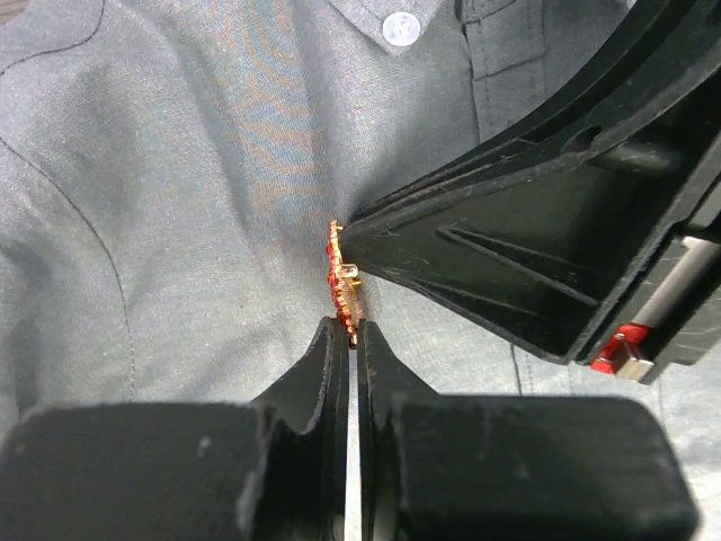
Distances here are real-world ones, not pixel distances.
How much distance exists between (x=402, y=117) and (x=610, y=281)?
0.304 ft

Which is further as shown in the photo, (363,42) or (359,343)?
(363,42)

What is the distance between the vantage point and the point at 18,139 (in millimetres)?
144

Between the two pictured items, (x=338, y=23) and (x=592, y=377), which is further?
(x=592, y=377)

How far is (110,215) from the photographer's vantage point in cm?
16.4

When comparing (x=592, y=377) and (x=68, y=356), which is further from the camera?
(x=592, y=377)

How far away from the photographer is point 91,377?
0.183 meters

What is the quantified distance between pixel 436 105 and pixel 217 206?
9.2cm

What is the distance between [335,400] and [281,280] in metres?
0.101

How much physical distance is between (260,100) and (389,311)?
0.096 meters

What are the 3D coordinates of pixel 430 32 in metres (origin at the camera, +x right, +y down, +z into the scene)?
(0.025, -0.088, 0.160)

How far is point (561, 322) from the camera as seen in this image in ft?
0.455

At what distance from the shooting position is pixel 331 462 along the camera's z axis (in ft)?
0.217

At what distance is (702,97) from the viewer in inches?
3.75

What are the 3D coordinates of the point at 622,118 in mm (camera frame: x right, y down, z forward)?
(60, -35, 100)

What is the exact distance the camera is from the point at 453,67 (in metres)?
0.164

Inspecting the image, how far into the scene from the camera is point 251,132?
164 millimetres

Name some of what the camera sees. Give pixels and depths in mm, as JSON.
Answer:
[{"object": "tiny red-orange flower-shaped brooch", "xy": [338, 278], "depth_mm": 148}]
